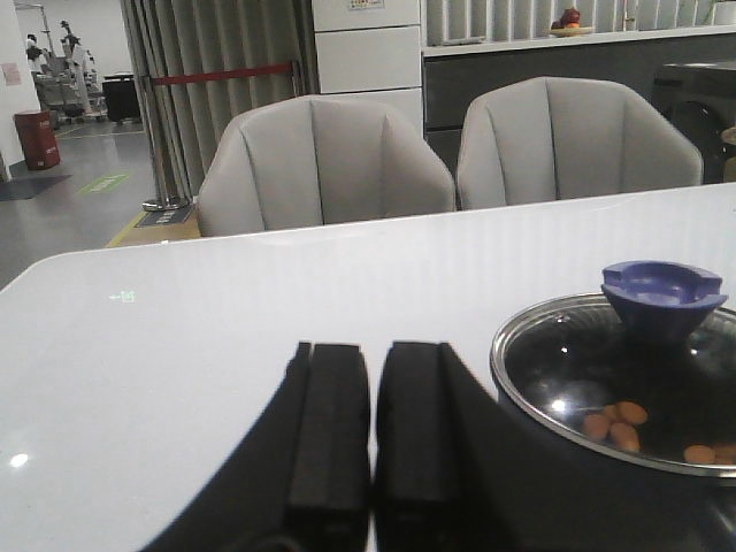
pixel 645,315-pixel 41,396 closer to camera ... pixel 645,315
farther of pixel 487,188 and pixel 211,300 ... pixel 487,188
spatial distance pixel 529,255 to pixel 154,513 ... 50.9 centimeters
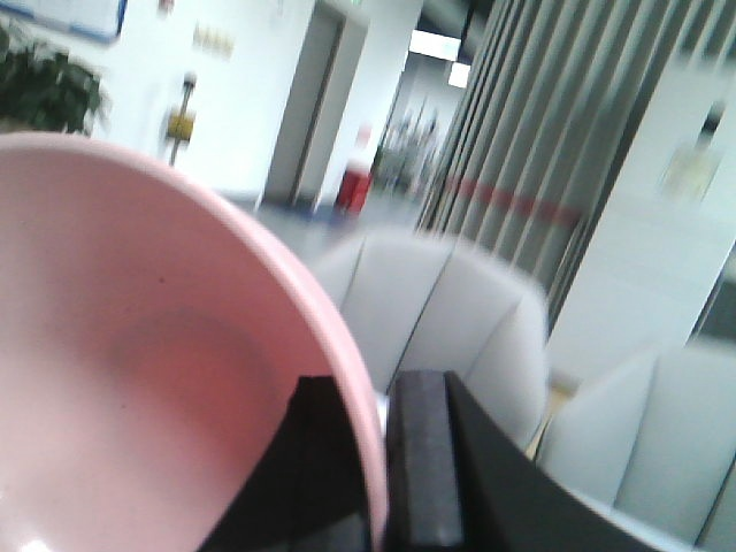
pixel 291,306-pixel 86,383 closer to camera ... pixel 291,306
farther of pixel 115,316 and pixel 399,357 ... pixel 399,357
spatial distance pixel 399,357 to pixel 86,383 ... 85.6 centimeters
